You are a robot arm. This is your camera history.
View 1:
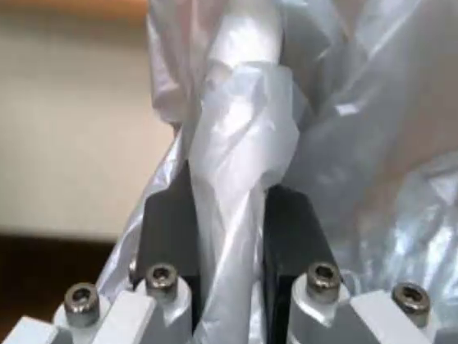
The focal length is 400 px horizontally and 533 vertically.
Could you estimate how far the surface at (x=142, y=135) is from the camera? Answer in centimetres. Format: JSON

{"estimate_cm": 31.6}

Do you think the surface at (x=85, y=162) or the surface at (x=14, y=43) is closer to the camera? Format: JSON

{"estimate": "surface at (x=14, y=43)"}

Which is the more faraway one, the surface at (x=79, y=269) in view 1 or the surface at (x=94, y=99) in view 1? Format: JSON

{"estimate": "surface at (x=79, y=269) in view 1"}

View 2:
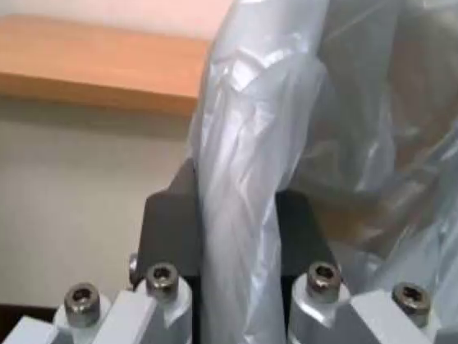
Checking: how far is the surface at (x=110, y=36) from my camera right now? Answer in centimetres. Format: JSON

{"estimate_cm": 50.2}

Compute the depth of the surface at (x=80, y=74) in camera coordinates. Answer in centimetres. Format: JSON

{"estimate_cm": 29.7}

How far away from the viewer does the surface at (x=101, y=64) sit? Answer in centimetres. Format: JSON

{"estimate_cm": 34.0}

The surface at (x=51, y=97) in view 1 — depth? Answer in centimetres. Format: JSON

{"estimate_cm": 29.1}

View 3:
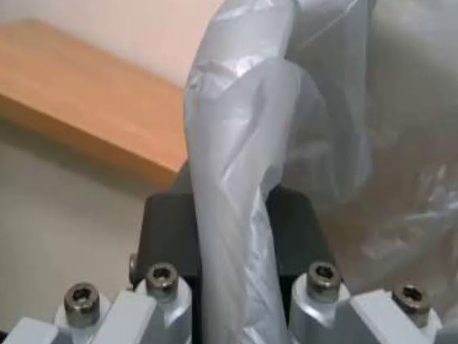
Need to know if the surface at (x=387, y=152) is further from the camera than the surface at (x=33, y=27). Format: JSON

{"estimate": false}

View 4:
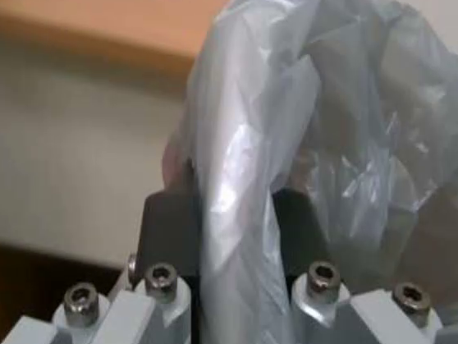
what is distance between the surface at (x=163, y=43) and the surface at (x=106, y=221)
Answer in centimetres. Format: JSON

{"estimate_cm": 12.9}

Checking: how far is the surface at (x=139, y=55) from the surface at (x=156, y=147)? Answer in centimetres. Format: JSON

{"estimate_cm": 6.4}

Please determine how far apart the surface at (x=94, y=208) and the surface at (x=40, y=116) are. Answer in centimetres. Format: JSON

{"estimate_cm": 7.3}

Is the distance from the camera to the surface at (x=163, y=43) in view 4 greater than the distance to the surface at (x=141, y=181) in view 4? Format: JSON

{"estimate": false}

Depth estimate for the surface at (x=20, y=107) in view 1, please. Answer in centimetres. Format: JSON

{"estimate_cm": 28.9}

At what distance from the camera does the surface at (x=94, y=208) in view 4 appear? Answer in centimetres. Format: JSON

{"estimate_cm": 33.4}

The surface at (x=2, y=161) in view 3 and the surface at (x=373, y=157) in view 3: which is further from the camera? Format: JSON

{"estimate": "surface at (x=2, y=161) in view 3"}

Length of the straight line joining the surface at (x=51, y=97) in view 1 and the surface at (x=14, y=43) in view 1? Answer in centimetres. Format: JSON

{"estimate_cm": 3.8}

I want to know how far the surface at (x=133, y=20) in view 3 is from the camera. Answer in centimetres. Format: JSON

{"estimate_cm": 59.0}

